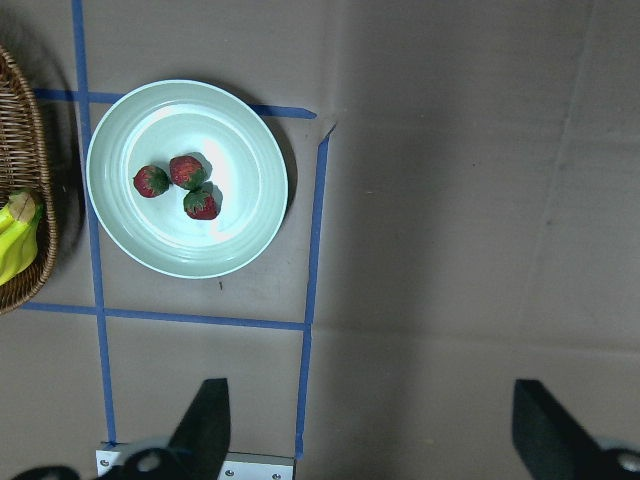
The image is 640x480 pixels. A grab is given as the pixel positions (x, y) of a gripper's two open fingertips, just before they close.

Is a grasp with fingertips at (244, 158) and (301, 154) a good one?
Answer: Yes

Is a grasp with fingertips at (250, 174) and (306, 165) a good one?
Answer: Yes

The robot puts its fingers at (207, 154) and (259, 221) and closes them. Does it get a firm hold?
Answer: No

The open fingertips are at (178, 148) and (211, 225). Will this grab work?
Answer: Yes

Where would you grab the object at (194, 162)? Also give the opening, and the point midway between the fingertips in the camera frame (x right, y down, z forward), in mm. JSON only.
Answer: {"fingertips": [[184, 218], [208, 153]], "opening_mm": 74, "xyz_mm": [-131, -54, 472]}

